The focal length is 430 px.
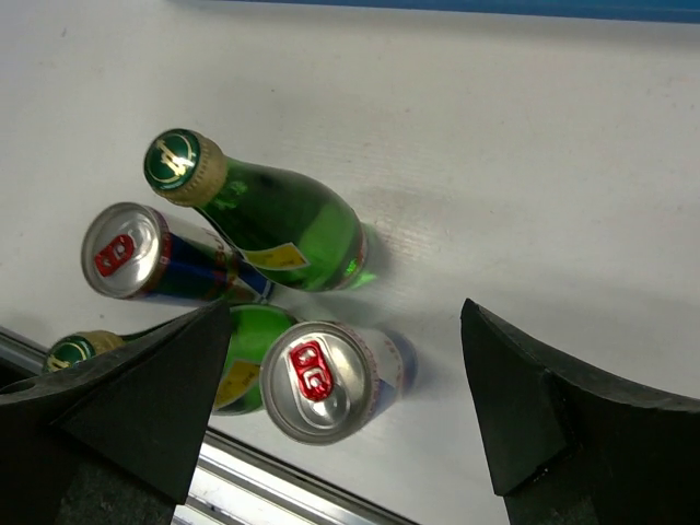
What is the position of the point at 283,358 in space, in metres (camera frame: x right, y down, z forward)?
(-0.033, 0.043, 0.190)

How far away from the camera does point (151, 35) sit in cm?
42.7

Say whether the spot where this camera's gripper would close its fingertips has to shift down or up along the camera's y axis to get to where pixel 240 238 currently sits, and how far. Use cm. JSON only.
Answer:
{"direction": "up", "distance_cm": 2.9}

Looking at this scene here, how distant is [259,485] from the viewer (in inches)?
12.40

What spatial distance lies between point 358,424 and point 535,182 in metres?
0.213

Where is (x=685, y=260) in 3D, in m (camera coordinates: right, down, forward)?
(0.205, 0.000, 0.267)

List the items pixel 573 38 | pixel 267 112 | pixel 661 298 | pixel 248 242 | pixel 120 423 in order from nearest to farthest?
pixel 120 423
pixel 248 242
pixel 661 298
pixel 573 38
pixel 267 112

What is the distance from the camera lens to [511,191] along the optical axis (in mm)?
305

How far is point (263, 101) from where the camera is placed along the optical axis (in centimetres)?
37.5

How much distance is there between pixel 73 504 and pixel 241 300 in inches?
9.19

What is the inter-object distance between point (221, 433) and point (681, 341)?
0.324m

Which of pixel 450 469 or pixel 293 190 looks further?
pixel 450 469

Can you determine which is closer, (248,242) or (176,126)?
(248,242)

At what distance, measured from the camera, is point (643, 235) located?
0.907 feet

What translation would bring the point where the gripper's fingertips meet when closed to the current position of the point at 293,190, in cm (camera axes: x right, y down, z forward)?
(-2.8, -5.4, 7.2)

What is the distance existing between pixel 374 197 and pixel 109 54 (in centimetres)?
33.3

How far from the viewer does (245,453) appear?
0.323 m

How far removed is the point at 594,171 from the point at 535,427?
0.258 m

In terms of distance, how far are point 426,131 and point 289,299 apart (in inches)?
6.56

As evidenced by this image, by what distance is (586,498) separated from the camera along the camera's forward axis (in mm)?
69

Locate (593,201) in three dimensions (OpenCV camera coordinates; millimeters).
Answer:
(158, -39, 288)

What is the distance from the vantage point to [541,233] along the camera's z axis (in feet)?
0.968

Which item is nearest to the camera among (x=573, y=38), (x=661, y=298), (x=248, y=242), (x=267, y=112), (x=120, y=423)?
(x=120, y=423)

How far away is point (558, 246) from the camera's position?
0.955ft

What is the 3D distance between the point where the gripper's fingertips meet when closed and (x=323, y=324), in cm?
4.4

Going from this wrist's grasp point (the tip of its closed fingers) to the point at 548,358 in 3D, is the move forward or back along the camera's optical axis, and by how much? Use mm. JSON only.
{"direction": "back", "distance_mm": 56}

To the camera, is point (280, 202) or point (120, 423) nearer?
point (120, 423)
